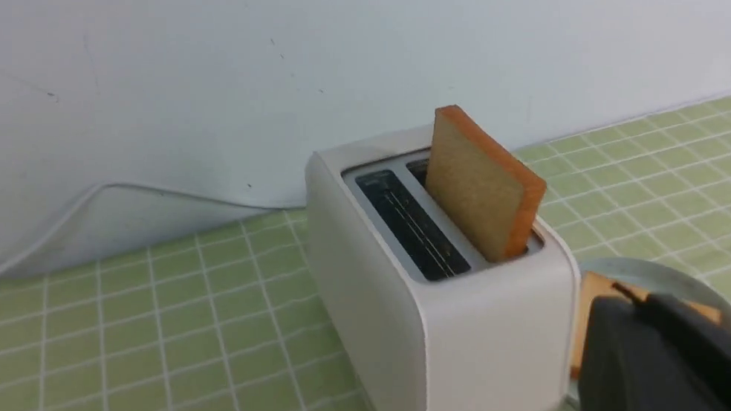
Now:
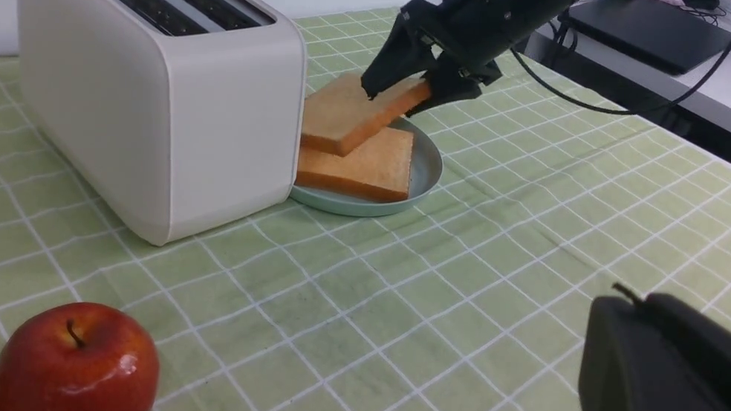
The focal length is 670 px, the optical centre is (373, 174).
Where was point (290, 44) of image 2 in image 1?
[558, 270]
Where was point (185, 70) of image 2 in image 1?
[443, 321]
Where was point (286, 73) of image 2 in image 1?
[552, 304]
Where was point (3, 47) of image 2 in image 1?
[305, 197]
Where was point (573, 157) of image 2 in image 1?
out of view
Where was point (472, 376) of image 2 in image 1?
out of view
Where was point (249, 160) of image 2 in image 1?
[512, 389]
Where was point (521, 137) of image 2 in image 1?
out of view
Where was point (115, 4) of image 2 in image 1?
[379, 233]
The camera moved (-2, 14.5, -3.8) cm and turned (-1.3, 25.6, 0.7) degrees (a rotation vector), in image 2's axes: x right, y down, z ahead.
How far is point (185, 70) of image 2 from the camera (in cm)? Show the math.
Match in image 1: (443, 321)
Lens distortion: small
Corrected for the turn = (443, 321) rotated by (1.3, -25.6, -0.7) degrees = (136, 314)
Disparity in y = 314 − 70 = 244 px
Pixels from centre = 314 − 174 = 140 px
Depth = (focal length × move down − pixels from centre × move ahead) ÷ disparity = (670 × 14.5 − 140 × (-3.8)) ÷ 244 = (9715 − (-532)) ÷ 244 = 10247 ÷ 244 = 42.0 cm
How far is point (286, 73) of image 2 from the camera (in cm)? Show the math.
Match in image 1: (552, 304)
Lens distortion: small
Corrected for the turn = (552, 304) rotated by (1.3, -25.6, -0.7) degrees = (248, 286)
Disparity in y = 286 − 73 = 213 px
Pixels from centre = 286 − 174 = 112 px
Depth = (focal length × move down − pixels from centre × move ahead) ÷ disparity = (670 × 14.5 − 112 × (-3.8)) ÷ 213 = (9715 − (-425.6)) ÷ 213 = 10140.6 ÷ 213 = 47.6 cm
